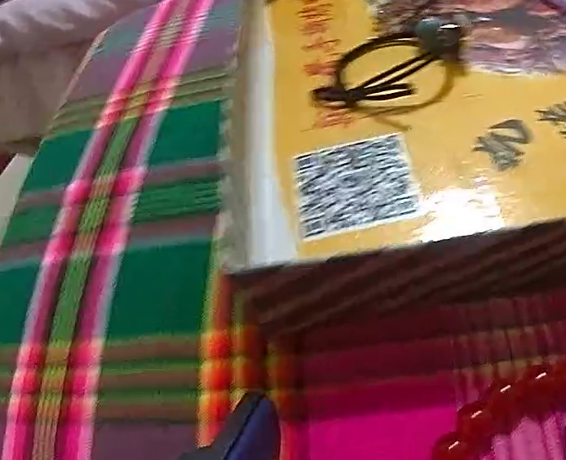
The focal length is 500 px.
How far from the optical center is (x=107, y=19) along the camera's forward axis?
0.480 meters

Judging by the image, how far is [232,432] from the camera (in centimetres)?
9.8

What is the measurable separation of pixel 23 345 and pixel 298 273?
11.7 centimetres

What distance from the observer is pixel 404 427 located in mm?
115

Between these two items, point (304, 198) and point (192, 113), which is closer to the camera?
point (304, 198)

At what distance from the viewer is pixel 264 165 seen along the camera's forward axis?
0.178 meters

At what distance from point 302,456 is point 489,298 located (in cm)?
6.7

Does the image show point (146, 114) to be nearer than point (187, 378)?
No

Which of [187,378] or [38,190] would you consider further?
[38,190]

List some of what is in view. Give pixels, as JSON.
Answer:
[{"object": "black hair tie", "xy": [389, 69]}]

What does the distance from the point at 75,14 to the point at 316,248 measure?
469 millimetres

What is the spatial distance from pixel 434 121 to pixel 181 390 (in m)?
0.125

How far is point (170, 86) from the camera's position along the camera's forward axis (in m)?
0.238

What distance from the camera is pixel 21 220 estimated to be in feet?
0.676

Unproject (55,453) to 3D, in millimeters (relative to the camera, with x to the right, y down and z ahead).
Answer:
(-76, 65, 135)

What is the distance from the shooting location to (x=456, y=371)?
0.120 meters

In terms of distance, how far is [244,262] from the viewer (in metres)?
0.130

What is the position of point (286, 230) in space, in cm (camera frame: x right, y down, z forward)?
(0.1, 0.0, 16.0)
